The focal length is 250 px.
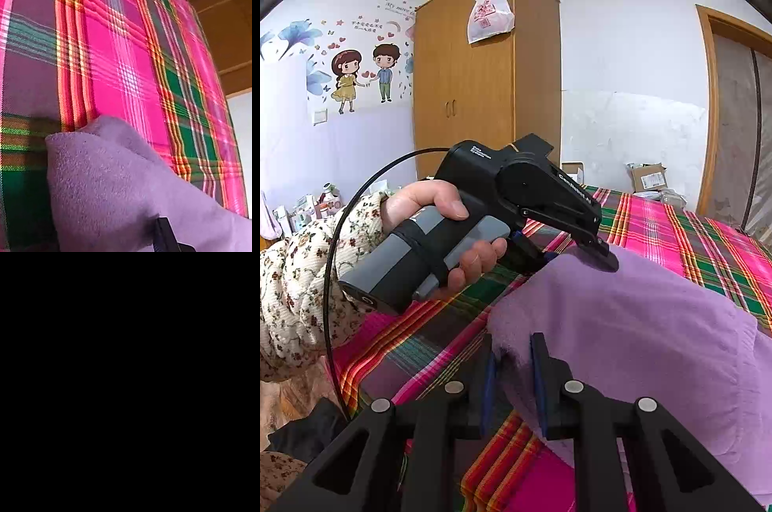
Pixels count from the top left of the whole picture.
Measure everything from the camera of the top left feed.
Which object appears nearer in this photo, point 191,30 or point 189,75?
point 189,75

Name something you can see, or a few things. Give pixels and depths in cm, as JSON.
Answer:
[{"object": "purple fleece garment", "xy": [112, 197], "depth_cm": 10.7}]

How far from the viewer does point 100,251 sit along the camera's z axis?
94 mm

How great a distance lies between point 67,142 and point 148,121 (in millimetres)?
119

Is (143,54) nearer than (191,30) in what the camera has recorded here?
Yes

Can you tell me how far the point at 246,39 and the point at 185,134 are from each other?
1.208 meters

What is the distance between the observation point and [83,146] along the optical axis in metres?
0.111

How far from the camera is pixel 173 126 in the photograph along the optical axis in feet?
0.850

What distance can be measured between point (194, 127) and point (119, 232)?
0.232m

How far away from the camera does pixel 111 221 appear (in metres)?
0.103

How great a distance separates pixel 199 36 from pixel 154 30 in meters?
0.286

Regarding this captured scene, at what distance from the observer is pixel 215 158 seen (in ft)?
1.141

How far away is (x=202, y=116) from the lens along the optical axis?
0.355 m

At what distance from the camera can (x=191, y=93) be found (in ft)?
1.134

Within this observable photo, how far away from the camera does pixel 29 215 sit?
0.106 m

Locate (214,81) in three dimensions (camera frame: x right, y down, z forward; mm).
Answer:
(185, -98, 498)

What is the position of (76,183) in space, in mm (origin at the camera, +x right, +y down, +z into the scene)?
(-21, 24, 102)

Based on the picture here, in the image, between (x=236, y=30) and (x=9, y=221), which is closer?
(x=9, y=221)
